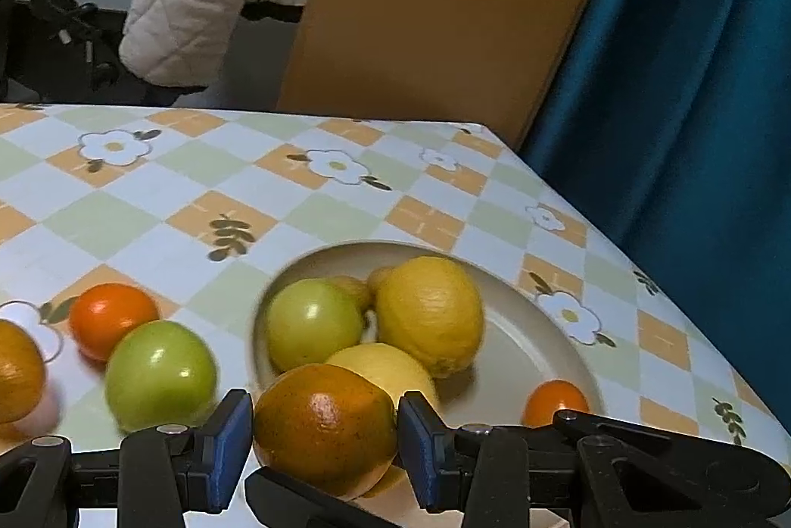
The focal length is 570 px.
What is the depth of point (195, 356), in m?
0.219
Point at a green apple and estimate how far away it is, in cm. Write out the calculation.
Pixel: (312, 323)
Edges: (263, 335), (357, 308)
Size in the image = sqrt((357 - 263)^2 + (335 - 308)^2) = 98 px
Actual size: about 4.4 cm
Distance from the camera = focal length * actual size / size in the image = 570 * 4.4 / 98 = 25.6 cm
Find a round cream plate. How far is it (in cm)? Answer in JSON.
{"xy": [530, 349], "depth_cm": 32.4}
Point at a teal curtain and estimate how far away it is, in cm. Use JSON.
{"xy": [752, 24], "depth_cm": 41.1}
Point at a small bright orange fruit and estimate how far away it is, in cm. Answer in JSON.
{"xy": [111, 319], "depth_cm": 23.4}
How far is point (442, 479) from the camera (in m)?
0.105
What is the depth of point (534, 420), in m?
0.261
